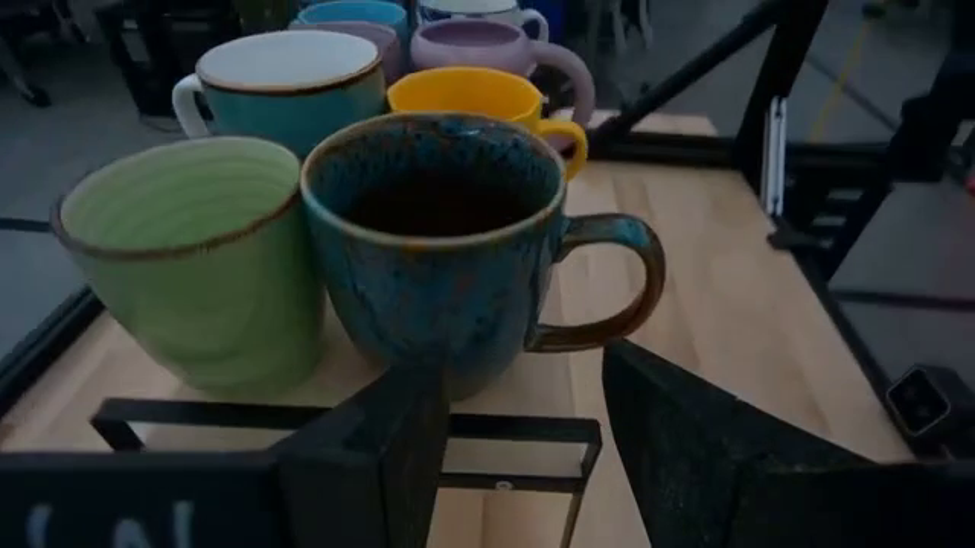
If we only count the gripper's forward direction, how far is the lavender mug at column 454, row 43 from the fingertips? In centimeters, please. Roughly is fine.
approximately 29 cm
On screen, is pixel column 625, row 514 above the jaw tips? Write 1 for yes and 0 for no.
0
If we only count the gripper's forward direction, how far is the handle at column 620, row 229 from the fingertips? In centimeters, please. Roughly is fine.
approximately 8 cm
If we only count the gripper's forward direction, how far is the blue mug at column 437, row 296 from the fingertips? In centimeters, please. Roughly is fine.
approximately 6 cm
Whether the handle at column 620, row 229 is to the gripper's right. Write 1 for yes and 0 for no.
1
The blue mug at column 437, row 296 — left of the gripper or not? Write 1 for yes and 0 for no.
1
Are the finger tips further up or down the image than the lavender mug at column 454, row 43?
down
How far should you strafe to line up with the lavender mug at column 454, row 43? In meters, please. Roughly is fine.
left by 0.04 m
